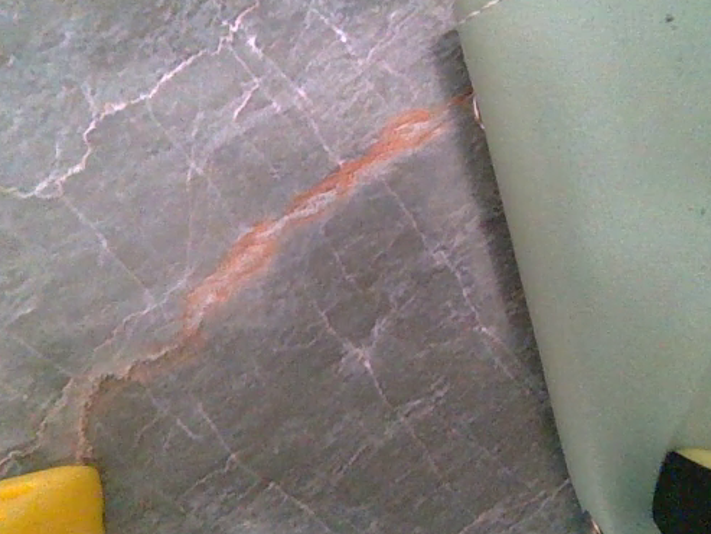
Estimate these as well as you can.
Find the distance between the spot at column 361, row 172 and the camera. Use a full sentence.
Looking through the camera, the spot at column 361, row 172 is about 3.7 inches away.
What's the camera depth reading for the wallet located at column 656, row 209? Use a full sentence.
In this image, the depth of the wallet located at column 656, row 209 is roughly 3.1 inches.
What's the range from the camera to the spot at column 143, row 62? Use a full sentence.
From where the picture was taken, the spot at column 143, row 62 is about 3.5 inches away.
In the actual world, the spot at column 143, row 62 is how far from the spot at column 253, row 472? Reply in plain English.
Straight-line distance, the spot at column 143, row 62 to the spot at column 253, row 472: 2.7 inches.
Say the depth of the spot at column 157, row 283. Use a full sentence.
The distance from the camera to the spot at column 157, row 283 comes out to 3.7 inches.
What's the distance to the spot at column 462, row 150 from the camera position? Use a full sentence.
In this image, the depth of the spot at column 462, row 150 is roughly 3.7 inches.
